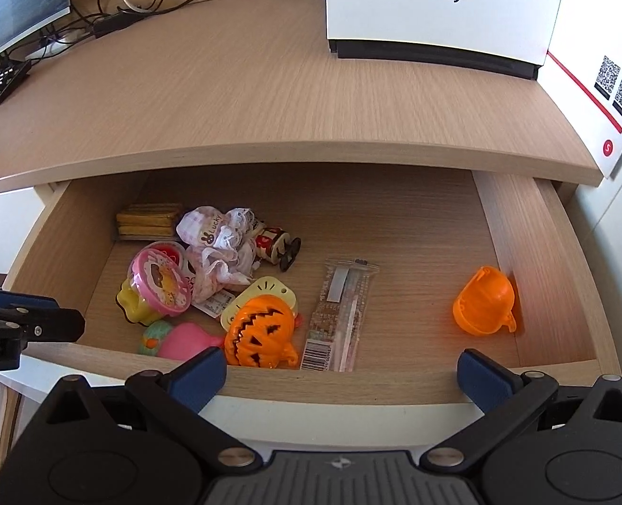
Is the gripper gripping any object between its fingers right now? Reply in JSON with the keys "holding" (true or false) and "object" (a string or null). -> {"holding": false, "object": null}
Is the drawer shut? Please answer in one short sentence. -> No, the drawer is pulled open.
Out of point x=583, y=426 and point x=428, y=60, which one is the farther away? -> Point x=428, y=60
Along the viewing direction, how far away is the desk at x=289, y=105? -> Approx. 257 mm
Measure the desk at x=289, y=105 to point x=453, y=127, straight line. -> Approx. 121 mm
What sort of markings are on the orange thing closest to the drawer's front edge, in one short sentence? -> It has black jagged markings like a jack-o'-lantern face.
